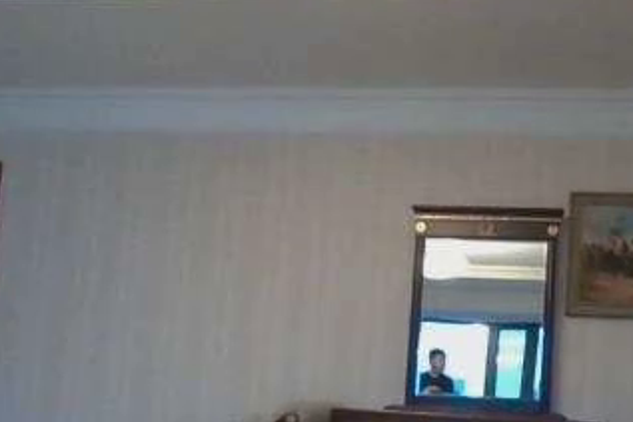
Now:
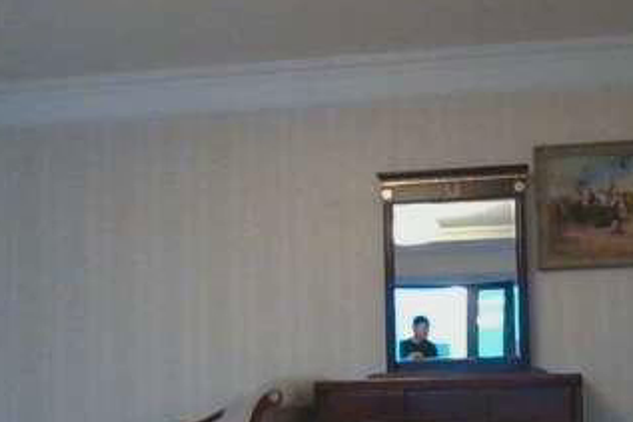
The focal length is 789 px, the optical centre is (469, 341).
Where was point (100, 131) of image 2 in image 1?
[145, 142]
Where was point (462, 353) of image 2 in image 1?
[479, 391]
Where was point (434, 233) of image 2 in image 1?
[464, 269]
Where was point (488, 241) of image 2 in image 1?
[517, 281]
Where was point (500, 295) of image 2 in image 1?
[521, 336]
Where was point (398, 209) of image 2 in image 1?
[430, 242]
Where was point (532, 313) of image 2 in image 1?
[555, 357]
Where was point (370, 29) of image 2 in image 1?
[419, 64]
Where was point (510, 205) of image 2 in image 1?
[542, 247]
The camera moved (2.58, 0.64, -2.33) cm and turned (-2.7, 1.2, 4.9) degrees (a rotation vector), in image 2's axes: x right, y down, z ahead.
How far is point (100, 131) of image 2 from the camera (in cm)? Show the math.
In image 1: (145, 142)
Lens distortion: small
Corrected for the turn = (145, 142) rotated by (2.7, -1.2, -4.9) degrees = (104, 130)
Disparity in x = 104 - 100 = 4 px, too small to triangulate
Depth ≈ 404.1 cm
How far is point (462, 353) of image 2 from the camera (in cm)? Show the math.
In image 1: (479, 391)
Lens distortion: small
Corrected for the turn = (479, 391) rotated by (2.7, -1.2, -4.9) degrees = (465, 353)
Disparity in x = 465 - 462 = 3 px, too small to triangulate
Depth ≈ 378.3 cm
